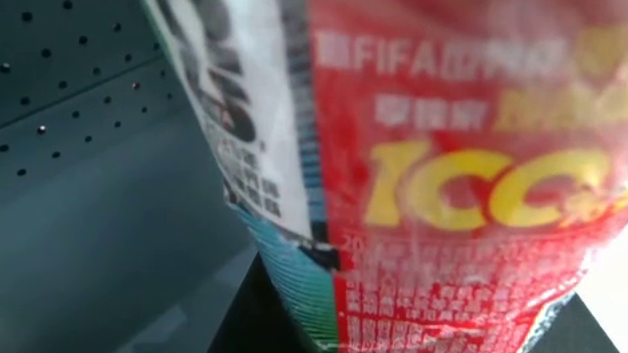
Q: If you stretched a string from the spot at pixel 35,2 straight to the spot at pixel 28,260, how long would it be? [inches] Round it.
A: About 6 inches, straight-line.
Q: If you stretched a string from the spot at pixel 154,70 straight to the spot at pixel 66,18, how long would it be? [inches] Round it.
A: About 3 inches, straight-line.
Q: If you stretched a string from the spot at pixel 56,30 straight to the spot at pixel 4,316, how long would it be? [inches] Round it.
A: About 7 inches, straight-line.
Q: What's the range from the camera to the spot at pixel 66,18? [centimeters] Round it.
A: I'd estimate 30 centimeters.
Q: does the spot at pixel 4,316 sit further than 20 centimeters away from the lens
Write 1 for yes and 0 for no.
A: 1
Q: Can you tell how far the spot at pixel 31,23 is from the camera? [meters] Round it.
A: The spot at pixel 31,23 sits about 0.29 meters away.
